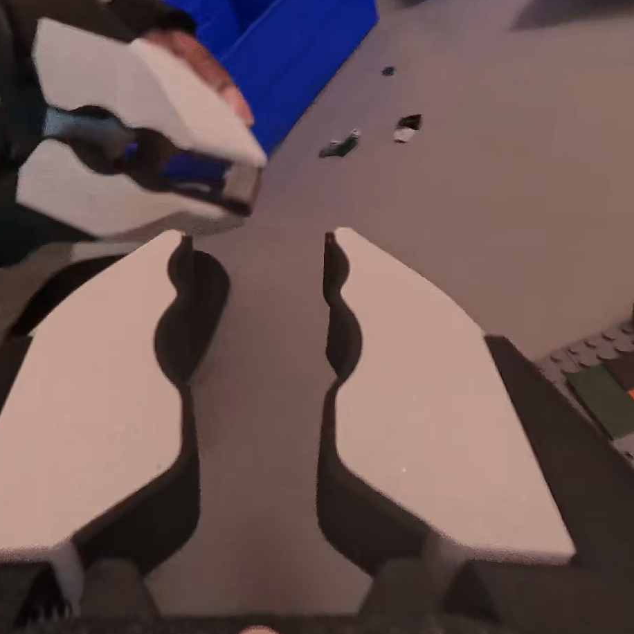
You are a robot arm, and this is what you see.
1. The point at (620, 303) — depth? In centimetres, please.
The z-distance from the camera to the point at (620, 303) is 28 centimetres.
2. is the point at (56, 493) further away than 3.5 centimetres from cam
Yes.
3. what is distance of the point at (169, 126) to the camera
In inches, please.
From the lens, the point at (169, 126) is about 6 inches away.
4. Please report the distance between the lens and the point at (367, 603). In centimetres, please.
Relative to the camera, the point at (367, 603) sits at a depth of 6 centimetres.
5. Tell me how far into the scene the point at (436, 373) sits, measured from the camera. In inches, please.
The depth of the point at (436, 373) is 4 inches.
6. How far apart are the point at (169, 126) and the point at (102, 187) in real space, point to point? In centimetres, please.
As the crow flies, the point at (169, 126) to the point at (102, 187) is 4 centimetres.
